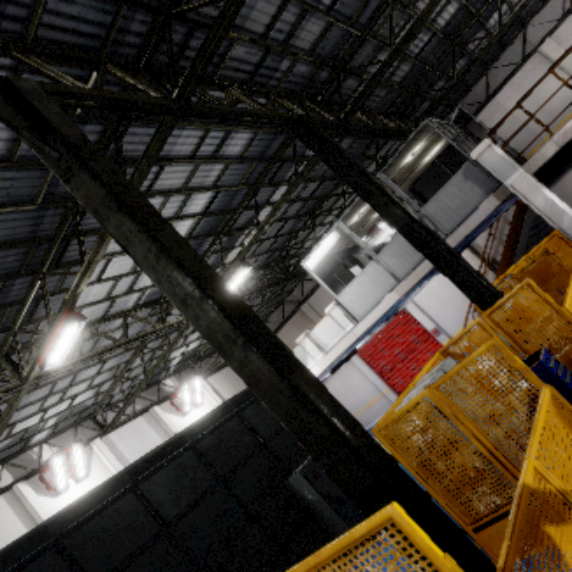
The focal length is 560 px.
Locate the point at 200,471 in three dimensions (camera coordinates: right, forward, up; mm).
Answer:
(-1817, 11404, -3970)

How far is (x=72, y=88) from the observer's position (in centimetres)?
752

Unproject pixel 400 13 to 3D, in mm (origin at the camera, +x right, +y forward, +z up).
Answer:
(2807, 16973, 7044)

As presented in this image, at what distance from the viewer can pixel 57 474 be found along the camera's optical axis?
18.9m

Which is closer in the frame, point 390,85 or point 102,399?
point 390,85

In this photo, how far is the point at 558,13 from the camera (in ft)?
91.0

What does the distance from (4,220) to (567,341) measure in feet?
32.9

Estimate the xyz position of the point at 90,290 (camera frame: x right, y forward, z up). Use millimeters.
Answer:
(-5234, 14406, -147)

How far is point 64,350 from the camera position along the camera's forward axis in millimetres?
11994

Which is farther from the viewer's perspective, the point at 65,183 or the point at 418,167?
the point at 418,167

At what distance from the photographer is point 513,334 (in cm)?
1076

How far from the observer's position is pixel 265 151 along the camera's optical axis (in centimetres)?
1674

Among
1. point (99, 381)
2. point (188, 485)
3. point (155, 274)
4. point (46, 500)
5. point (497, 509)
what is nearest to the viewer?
point (155, 274)

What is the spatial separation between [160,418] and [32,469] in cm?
698

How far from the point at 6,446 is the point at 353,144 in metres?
16.8

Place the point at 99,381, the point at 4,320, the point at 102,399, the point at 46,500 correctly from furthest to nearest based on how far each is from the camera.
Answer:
the point at 102,399 → the point at 99,381 → the point at 46,500 → the point at 4,320

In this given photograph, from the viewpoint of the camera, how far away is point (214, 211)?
17.0m

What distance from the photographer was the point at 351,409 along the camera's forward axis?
3450 cm

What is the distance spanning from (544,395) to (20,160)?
8.26m

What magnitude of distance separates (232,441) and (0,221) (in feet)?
22.6

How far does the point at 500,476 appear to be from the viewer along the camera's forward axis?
7.17 m

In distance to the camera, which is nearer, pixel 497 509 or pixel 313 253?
pixel 497 509

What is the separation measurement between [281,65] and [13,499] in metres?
16.1
